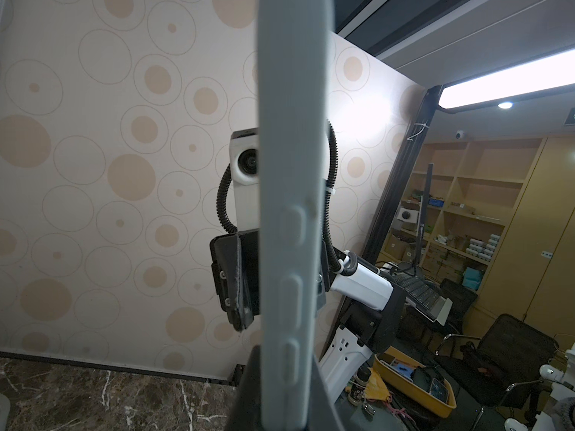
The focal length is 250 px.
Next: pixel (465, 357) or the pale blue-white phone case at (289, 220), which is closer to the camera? the pale blue-white phone case at (289, 220)
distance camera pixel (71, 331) 63.6cm
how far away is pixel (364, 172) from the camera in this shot 77.2cm
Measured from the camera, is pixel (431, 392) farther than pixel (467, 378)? no
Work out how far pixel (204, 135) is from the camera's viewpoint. 63.1cm
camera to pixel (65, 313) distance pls 62.3cm
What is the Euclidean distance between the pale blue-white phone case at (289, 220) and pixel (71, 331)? 85.6cm
